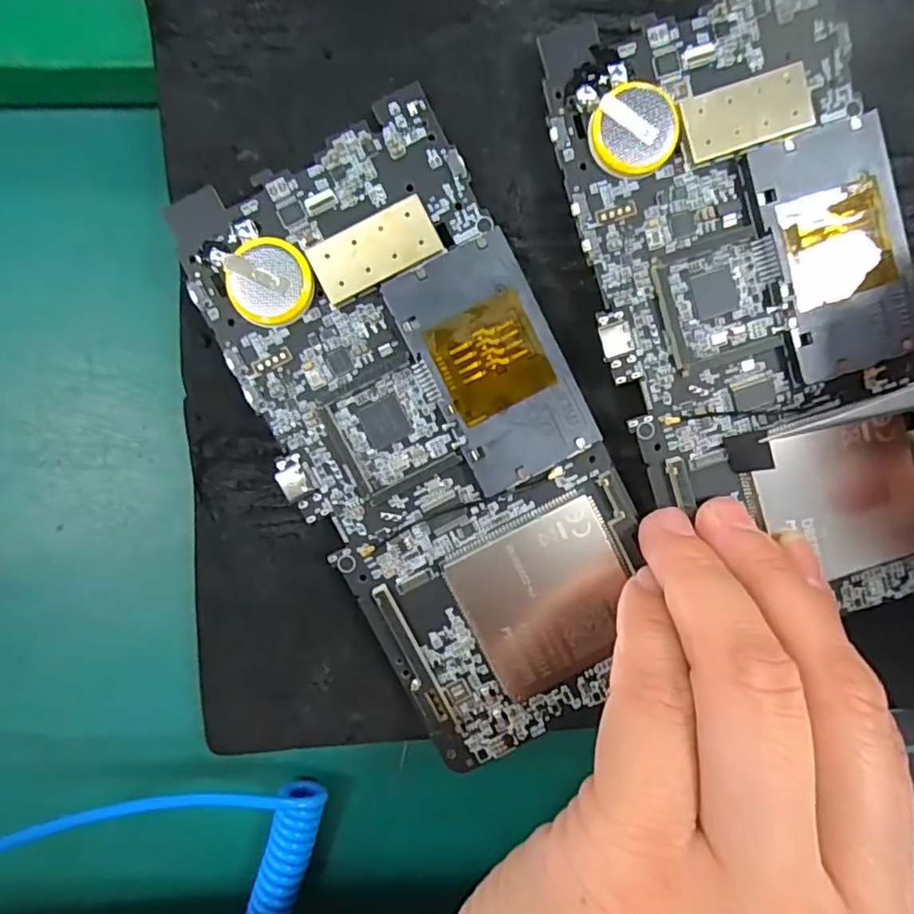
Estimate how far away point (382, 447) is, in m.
0.142
